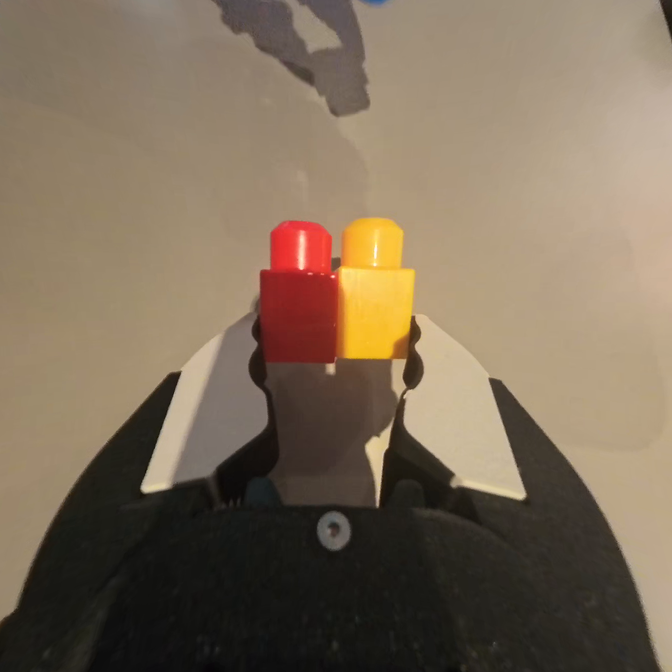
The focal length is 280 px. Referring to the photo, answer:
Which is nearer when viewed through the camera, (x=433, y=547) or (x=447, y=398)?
(x=433, y=547)

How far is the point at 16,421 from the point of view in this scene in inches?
6.80

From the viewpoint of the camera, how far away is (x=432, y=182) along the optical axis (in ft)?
0.727

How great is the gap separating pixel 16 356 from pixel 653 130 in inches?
20.42

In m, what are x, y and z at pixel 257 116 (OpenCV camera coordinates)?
(-0.062, -0.172, 0.221)

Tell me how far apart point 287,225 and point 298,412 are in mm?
119

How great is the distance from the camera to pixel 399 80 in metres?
0.235

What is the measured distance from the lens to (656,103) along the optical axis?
0.249 metres

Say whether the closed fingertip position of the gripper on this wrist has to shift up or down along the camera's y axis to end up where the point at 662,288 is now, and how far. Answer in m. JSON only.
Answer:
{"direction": "up", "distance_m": 0.028}

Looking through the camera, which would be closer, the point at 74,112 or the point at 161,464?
the point at 161,464

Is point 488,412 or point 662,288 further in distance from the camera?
point 662,288

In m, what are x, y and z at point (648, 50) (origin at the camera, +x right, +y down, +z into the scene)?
(0.287, -0.262, 0.259)

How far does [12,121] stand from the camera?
0.205 meters

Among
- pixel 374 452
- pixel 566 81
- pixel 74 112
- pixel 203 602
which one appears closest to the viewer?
pixel 203 602

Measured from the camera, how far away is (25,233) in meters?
0.192

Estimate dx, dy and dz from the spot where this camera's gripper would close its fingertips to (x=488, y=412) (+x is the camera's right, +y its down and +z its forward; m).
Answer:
(0.042, 0.030, -0.066)

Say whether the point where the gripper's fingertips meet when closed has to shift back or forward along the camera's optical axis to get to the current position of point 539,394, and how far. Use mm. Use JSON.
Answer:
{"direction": "forward", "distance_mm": 55}

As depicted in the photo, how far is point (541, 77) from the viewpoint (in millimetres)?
246

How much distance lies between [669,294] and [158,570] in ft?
1.122

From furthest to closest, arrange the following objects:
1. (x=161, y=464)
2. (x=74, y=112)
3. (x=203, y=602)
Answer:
1. (x=74, y=112)
2. (x=161, y=464)
3. (x=203, y=602)

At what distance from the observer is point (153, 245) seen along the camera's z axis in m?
0.198

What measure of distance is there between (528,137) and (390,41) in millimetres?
143

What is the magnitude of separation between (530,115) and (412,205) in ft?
0.452

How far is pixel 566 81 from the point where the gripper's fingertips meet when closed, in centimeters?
31.1

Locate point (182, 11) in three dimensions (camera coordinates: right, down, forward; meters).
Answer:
(-0.126, -0.267, 0.232)

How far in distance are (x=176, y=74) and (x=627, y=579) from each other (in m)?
0.349

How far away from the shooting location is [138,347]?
0.609ft
